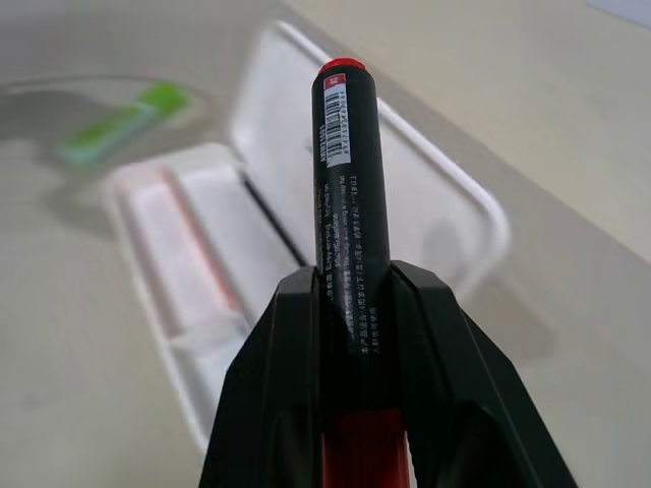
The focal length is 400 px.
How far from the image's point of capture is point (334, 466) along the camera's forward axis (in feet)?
0.253

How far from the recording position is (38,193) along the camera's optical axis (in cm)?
27.2

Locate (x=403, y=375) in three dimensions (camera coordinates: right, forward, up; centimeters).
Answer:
(1.5, 7.2, -2.4)

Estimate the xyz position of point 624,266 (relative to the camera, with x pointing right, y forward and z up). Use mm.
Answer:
(202, 262, -15)

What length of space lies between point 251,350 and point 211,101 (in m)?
0.328

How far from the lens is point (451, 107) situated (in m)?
0.377

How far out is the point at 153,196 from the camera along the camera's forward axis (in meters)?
0.265

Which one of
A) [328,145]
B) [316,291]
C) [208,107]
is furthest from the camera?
[208,107]

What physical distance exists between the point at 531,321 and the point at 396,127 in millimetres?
139

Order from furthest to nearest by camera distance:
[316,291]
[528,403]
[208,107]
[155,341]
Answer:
[208,107] → [155,341] → [316,291] → [528,403]

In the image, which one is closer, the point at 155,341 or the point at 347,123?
the point at 347,123

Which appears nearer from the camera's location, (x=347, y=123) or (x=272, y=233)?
(x=347, y=123)

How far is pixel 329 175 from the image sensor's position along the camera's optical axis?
0.347ft

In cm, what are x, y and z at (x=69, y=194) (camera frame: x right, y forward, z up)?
(-17.2, 27.3, 3.4)

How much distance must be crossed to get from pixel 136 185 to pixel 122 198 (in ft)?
0.041

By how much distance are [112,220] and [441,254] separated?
20.7 centimetres

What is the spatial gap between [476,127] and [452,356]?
13.39 inches

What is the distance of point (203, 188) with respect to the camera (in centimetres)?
26.6

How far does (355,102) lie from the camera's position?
114 millimetres

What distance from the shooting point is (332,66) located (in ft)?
0.394

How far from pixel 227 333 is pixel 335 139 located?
5.16 inches

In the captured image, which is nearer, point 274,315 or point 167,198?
point 274,315

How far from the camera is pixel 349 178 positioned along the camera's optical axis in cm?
10.3
